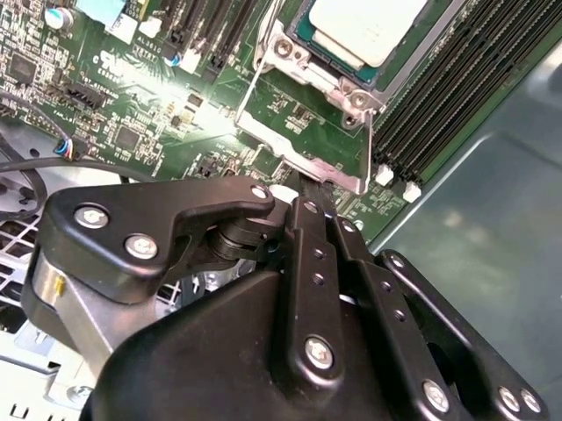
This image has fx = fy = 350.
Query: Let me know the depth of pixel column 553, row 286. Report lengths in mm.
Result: Approximately 123 mm.
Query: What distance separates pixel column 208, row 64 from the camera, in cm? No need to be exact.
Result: Approximately 16 cm.
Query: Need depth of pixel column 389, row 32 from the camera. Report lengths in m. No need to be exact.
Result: Approximately 0.16 m.
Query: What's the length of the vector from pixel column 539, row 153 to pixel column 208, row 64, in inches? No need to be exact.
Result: Approximately 6 in.
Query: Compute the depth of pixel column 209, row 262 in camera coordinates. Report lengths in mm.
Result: Approximately 107 mm.
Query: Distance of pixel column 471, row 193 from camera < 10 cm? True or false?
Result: False.
